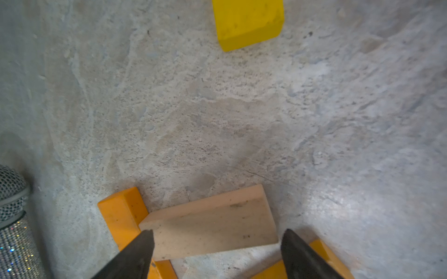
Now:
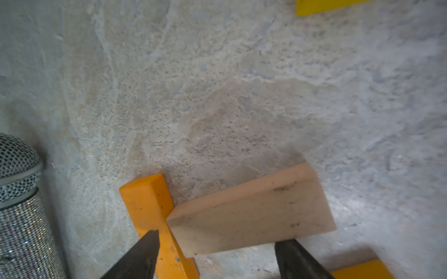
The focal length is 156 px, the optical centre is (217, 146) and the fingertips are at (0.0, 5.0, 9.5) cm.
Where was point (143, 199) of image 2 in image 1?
[119, 211]
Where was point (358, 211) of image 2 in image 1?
[298, 202]
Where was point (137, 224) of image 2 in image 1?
[114, 235]
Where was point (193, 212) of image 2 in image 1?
[163, 220]
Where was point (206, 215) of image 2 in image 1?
[174, 223]
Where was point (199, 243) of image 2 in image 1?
[167, 248]
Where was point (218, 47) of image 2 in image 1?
[170, 77]
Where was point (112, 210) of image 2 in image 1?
[95, 226]
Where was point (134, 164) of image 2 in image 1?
[111, 180]
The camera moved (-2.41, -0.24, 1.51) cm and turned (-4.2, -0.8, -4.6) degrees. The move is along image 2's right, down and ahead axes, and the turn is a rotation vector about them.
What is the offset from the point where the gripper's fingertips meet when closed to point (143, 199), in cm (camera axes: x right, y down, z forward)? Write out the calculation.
Match in image 1: (119, 211)
Lens distortion: small
Without the rotation = (119, 211) rotated by (4.2, 0.8, 4.6) degrees = (120, 190)
Parallax in x = 120 − 143 = -23 px
Pixels from centre = 120 − 217 = -97 px
Depth = (focal length × move right − pixels from centre × move ahead) / parallax = (156 × (-2.41) − (-97) × 1.51) / (-23) = (-375.96 − (-146.47)) / (-23) = -229.49 / (-23) = 10.0 cm
Right of the camera ≈ -4.7 cm
Down from the camera ≈ 3.2 cm
Offset = (right, down, depth) − fingertips = (-4.7, 3.2, 10.0) − (0.0, 5.0, 9.5) = (-4.7, -1.8, 0.5) cm
Between the fingers? maybe
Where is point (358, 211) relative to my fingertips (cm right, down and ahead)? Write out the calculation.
Match in image 1: (298, 202)
Lens distortion: small
Without the rotation = (298, 202) rotated by (4.2, 0.8, 4.6) degrees = (295, 196)
Parallax in x = 295 − 358 = -63 px
Pixels from centre = 295 − 217 = 78 px
Depth = (focal length × move right − pixels from centre × move ahead) / parallax = (156 × (-2.41) − 78 × 1.51) / (-63) = (-375.96 − 117.78) / (-63) = -493.74 / (-63) = 7.8 cm
Right of the camera ≈ 7.1 cm
Down from the camera ≈ 3.0 cm
Offset = (right, down, depth) − fingertips = (7.1, 3.0, 7.8) − (0.0, 5.0, 9.5) = (7.1, -2.0, -1.7) cm
Between the fingers? no
